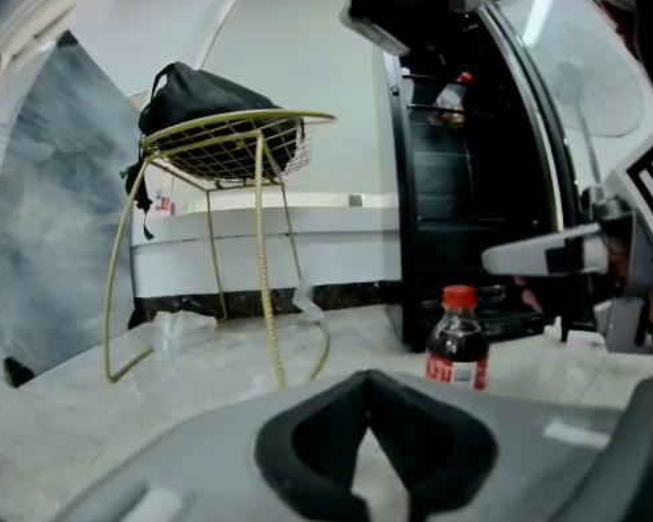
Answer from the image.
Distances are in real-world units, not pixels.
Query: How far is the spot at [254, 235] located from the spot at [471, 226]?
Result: 663 mm.
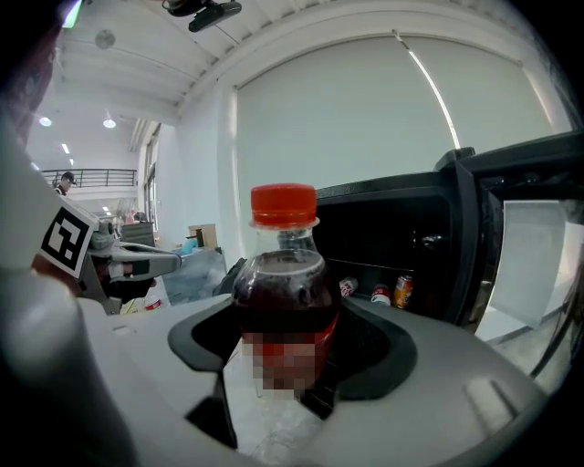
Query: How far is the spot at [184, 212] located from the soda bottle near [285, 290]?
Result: 1841 mm.
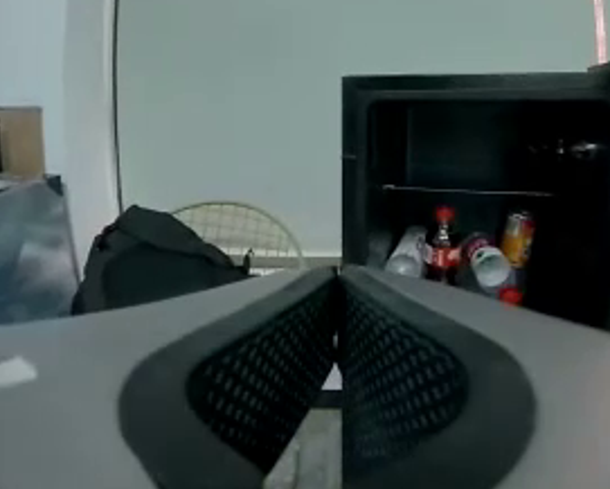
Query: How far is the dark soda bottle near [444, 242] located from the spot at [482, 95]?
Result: 271 mm.
